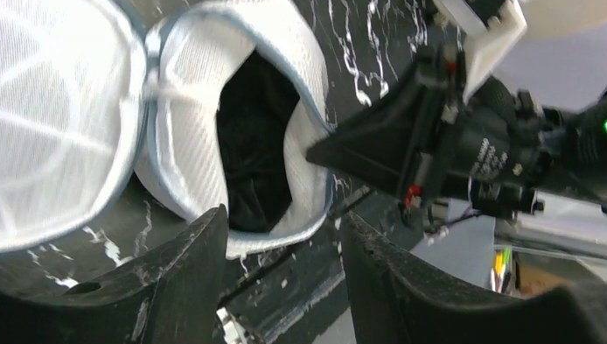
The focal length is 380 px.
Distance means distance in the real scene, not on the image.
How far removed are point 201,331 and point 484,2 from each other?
201 mm

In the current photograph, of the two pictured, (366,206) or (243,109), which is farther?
(366,206)

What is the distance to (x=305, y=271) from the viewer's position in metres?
0.414

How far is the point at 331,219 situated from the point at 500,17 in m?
0.281

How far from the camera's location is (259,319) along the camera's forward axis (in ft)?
1.228

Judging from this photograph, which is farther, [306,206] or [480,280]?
[480,280]

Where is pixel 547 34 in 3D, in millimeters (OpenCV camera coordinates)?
(277, -157, 435)

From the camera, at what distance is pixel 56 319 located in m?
0.045

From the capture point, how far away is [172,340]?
0.083m

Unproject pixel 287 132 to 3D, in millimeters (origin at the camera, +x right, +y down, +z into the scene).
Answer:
(-14, -33, 312)

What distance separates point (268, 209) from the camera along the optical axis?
29.4 cm

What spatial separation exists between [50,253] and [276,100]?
200 millimetres

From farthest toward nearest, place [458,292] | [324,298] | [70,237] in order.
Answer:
1. [324,298]
2. [70,237]
3. [458,292]

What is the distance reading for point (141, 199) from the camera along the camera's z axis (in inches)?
10.73

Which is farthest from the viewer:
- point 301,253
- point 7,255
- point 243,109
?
point 301,253

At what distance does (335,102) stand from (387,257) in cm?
33.3

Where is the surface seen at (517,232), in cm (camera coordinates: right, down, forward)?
(44.1, 12.5, 79.8)

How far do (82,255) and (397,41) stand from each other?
416 millimetres

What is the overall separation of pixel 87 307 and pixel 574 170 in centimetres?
23.8

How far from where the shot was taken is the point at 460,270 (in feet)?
2.368

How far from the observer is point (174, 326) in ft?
0.273

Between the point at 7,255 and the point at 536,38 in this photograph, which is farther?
the point at 536,38

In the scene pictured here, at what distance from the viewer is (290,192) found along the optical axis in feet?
0.997
